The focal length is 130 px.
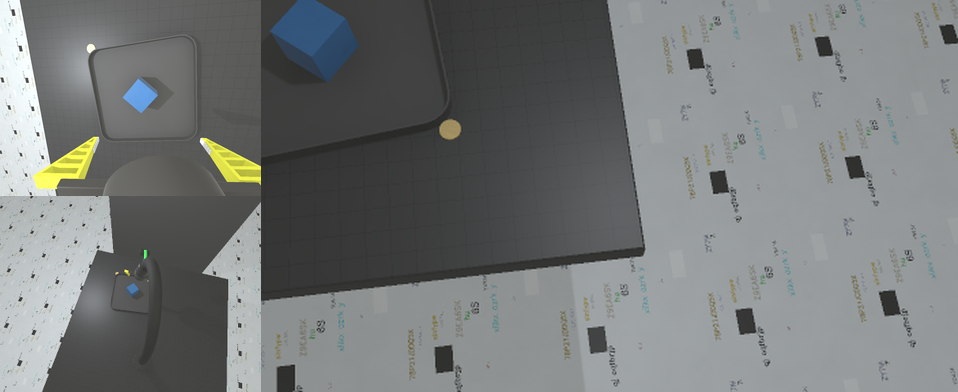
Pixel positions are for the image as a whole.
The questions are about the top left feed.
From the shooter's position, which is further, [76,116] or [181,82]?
[76,116]

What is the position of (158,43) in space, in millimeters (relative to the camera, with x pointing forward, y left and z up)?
(287, -64, 124)

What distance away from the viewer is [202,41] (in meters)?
0.28

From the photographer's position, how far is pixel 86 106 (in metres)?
0.36

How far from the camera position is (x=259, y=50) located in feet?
0.86

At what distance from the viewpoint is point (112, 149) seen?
0.38 meters

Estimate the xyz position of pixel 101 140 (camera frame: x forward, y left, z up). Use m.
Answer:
(0.379, 0.087, -0.129)

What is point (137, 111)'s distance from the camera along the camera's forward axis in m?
0.33

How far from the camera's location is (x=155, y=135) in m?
0.34

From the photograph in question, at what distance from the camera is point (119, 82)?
32.4 centimetres

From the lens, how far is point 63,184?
3.05 inches

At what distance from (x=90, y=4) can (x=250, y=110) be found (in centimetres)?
44.2

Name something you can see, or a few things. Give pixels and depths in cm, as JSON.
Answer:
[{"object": "coin", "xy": [90, 47], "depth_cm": 31.6}, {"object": "cube", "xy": [140, 95], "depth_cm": 26.8}, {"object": "tray", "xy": [160, 72], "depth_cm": 30.1}]

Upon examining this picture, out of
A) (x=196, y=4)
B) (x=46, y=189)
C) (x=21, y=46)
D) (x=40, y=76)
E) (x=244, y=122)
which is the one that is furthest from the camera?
(x=46, y=189)

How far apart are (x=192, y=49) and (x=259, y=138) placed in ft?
0.88

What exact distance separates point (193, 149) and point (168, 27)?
1.011ft

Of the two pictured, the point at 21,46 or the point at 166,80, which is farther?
the point at 21,46

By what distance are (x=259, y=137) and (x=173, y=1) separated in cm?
37.0
